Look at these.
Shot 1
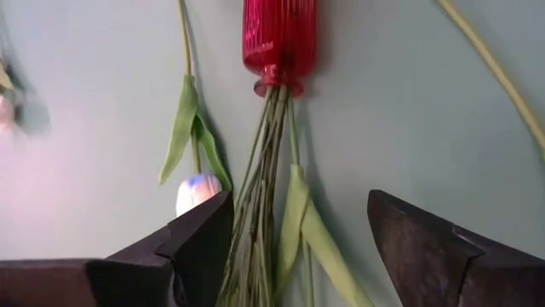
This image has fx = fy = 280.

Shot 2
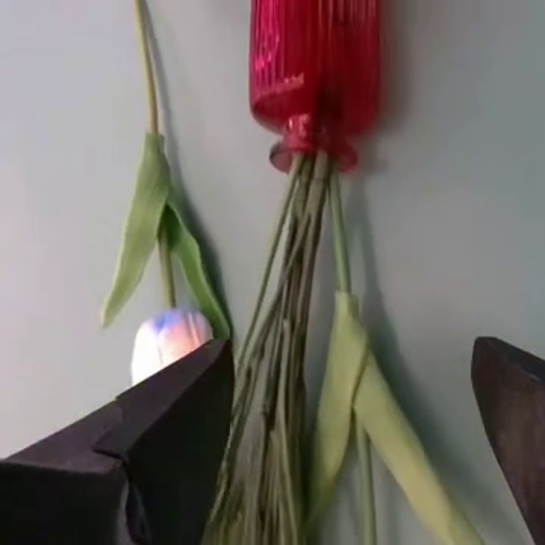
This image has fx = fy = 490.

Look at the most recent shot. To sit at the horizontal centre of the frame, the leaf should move right.
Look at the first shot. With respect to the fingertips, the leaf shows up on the left side of the frame.
